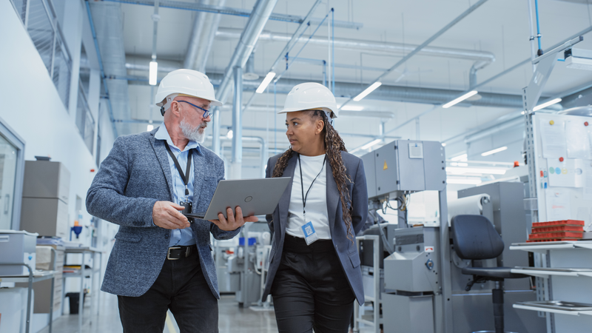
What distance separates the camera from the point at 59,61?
6488 mm

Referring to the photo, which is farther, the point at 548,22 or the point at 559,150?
the point at 548,22

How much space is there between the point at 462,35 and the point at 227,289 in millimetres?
6656

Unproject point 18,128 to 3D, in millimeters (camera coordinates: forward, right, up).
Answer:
(4352, -2607, 358)

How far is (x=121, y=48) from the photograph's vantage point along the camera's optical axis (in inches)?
332

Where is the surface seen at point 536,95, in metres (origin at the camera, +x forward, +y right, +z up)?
(3.63, 1.89, 0.55)

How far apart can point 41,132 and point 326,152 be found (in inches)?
176

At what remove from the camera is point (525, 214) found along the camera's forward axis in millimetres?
4254

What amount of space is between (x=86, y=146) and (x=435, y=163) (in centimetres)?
709

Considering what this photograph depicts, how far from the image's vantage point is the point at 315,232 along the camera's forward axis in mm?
1755

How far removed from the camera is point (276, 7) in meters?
7.91

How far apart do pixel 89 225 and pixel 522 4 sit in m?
8.48

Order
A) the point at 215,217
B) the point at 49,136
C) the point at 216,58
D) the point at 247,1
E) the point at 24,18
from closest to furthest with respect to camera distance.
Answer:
the point at 215,217, the point at 24,18, the point at 49,136, the point at 247,1, the point at 216,58

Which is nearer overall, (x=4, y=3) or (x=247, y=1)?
(x=4, y=3)

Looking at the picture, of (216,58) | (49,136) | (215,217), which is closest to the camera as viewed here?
(215,217)

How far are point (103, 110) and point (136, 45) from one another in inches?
122

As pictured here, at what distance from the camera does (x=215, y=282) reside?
1.63 metres

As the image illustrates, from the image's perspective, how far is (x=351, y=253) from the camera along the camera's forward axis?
180cm

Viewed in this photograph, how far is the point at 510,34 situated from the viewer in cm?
884

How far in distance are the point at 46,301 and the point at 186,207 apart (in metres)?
3.79

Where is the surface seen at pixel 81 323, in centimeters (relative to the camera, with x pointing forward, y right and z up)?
(511, -236, -174)

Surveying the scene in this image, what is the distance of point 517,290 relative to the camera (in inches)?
161
